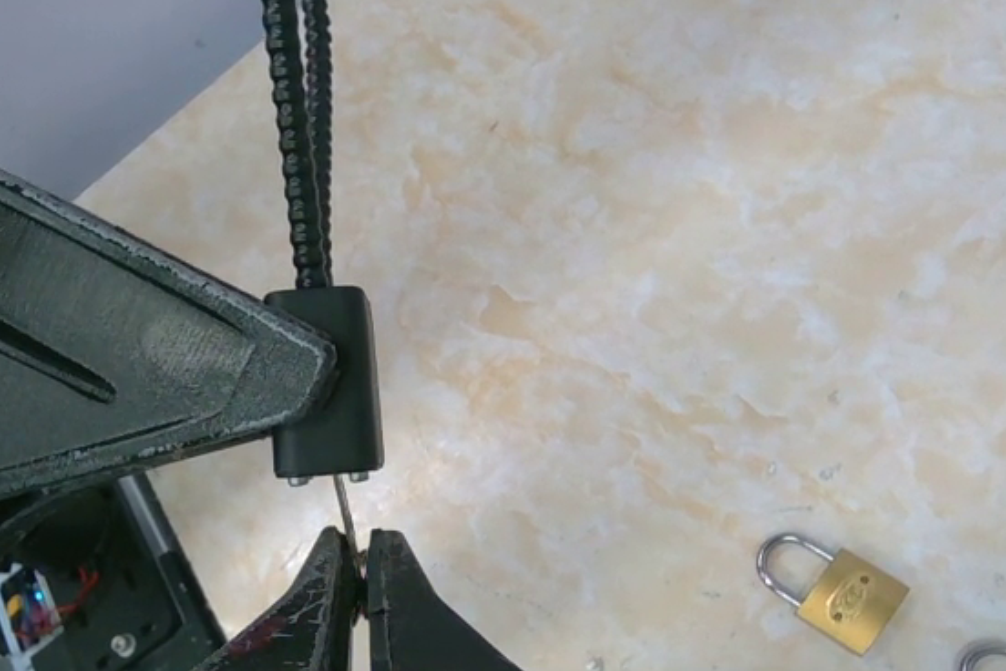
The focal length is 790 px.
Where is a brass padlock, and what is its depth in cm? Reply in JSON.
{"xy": [853, 598], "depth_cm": 34.4}
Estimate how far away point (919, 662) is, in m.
0.34
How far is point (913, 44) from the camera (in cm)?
42.6
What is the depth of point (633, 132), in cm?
46.9
